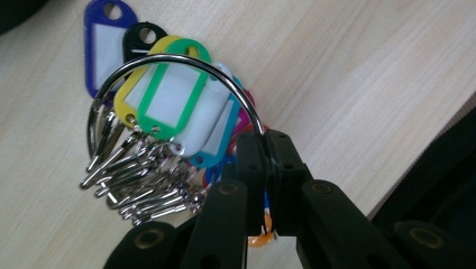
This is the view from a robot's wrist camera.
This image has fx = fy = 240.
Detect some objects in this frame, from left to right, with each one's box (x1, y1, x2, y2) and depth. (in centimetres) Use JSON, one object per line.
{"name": "blue key tag", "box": [84, 0, 137, 98], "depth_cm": 10.7}
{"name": "yellow key tag", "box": [113, 36, 198, 128], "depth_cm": 10.7}
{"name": "black key tag", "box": [122, 22, 167, 62], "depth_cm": 11.2}
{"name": "green key tag", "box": [137, 38, 211, 139], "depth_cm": 10.9}
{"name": "blue key tag", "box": [170, 62, 232, 157], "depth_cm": 11.2}
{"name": "blue key tag", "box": [189, 94, 240, 168], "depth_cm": 11.9}
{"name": "blue key tag", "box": [203, 155, 236, 187], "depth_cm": 12.8}

